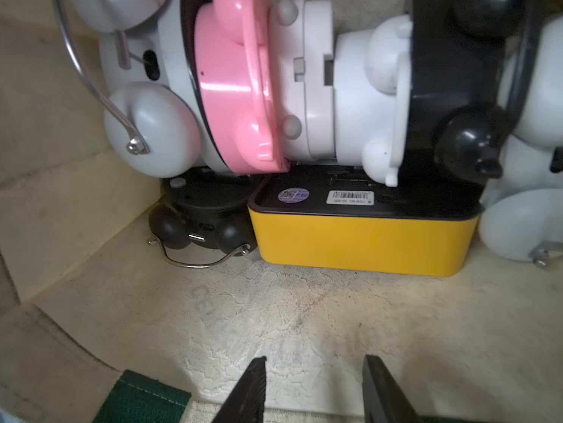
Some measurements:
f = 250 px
**Question:** Align with the larger black clock at pixel column 454, row 80: left or right?
**Answer:** right

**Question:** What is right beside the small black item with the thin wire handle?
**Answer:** The yellow and black box-shaped item is right next to it.

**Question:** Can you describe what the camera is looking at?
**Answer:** Several rounded objects that look like twin-bell alarm clocks are packed together in a row, in white, pink and black. A yellow and black box-shaped item and a small black clock-like item sit by them on a pale, worn surface. Two dark gripper tips show at the bottom edge.

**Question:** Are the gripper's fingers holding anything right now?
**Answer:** No, there is nothing between the gripper's fingers.

**Question:** Work out how far left or right the pink clock at pixel column 231, row 89 is from the claw. (Unit: centimeters)
**Answer:** left: 3.9

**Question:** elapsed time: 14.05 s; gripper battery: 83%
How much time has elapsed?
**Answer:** The elapsed time is 14.05 s.

**Question:** Identify whether the small black clock at pixel column 200, row 213 is left or right of the gripper in the image.
**Answer:** left

